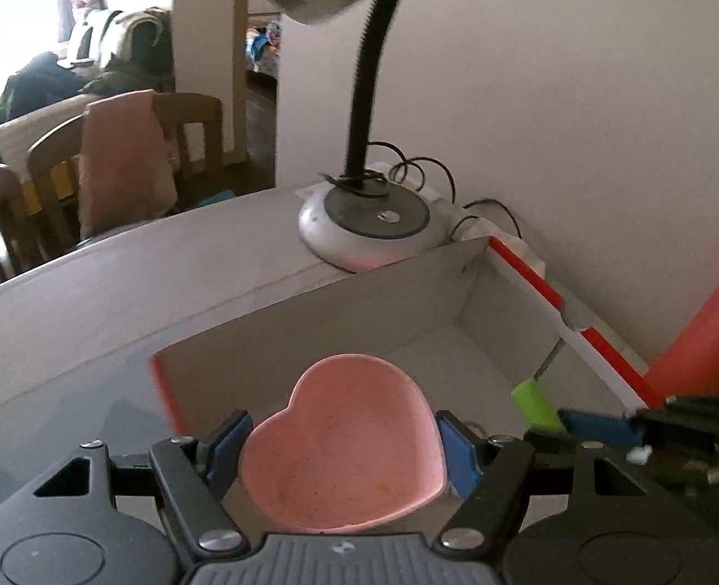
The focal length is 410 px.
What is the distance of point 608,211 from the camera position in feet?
1.402

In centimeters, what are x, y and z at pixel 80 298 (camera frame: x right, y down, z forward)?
(-28.0, 0.2, 34.8)

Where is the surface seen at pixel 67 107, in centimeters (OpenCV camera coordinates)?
(-108.9, -72.5, 115.8)

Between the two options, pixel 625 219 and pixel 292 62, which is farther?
pixel 292 62

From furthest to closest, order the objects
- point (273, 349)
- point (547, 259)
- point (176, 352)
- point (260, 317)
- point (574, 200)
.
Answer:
point (547, 259)
point (574, 200)
point (273, 349)
point (260, 317)
point (176, 352)

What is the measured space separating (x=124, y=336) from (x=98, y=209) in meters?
0.567

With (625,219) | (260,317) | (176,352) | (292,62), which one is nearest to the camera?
(176,352)

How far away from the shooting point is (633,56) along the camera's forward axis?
0.323 meters

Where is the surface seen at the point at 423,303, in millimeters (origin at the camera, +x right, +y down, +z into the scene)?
(51, 8, 327)

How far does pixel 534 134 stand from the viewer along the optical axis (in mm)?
473

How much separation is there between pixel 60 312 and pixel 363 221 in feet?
1.084

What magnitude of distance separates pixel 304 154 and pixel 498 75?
550 millimetres

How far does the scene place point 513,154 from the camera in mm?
511

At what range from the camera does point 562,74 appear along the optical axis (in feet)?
1.324

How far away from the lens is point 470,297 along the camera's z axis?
14.08 inches

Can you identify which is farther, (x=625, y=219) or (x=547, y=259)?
(x=547, y=259)

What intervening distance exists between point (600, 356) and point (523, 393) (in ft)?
0.302

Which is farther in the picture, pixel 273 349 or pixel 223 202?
pixel 223 202

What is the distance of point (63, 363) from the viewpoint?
292mm

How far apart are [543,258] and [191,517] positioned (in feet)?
1.824

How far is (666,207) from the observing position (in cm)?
36.3

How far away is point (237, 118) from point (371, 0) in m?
1.518

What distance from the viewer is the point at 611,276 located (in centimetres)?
45.3
